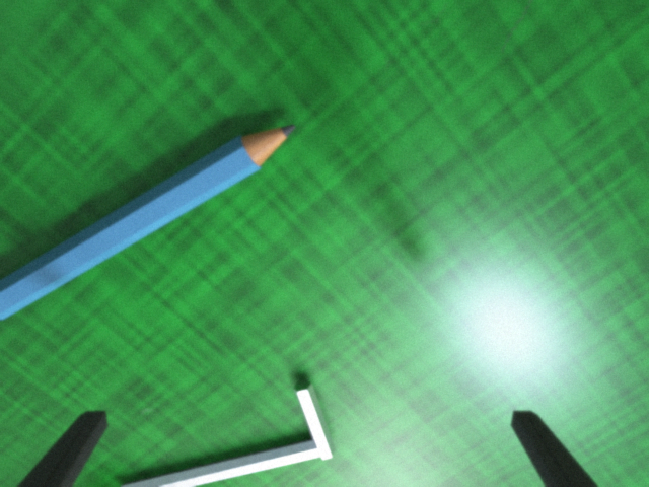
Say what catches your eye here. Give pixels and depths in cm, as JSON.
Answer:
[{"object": "hex key", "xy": [261, 458], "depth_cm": 14.4}, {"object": "pencil", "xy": [139, 218], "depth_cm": 11.2}]

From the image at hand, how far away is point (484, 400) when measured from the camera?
14.3cm

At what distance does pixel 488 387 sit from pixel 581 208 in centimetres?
5.6

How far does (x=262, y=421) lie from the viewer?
14.4 cm

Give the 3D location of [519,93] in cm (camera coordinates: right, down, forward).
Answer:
(4.4, -3.4, 11.1)

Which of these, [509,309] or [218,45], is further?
[509,309]

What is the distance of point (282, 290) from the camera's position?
0.420ft

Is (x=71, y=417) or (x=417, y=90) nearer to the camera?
(x=417, y=90)

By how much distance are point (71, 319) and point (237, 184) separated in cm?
5.9

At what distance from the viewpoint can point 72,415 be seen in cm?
14.2

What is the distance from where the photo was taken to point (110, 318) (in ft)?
0.43

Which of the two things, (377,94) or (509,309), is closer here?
(377,94)

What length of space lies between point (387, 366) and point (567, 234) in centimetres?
5.9

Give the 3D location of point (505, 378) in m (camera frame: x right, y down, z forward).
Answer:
(0.052, 0.039, 0.140)

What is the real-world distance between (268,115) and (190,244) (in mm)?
38

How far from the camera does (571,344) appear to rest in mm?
136

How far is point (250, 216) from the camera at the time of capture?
120mm

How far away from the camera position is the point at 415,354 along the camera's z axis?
0.14 metres
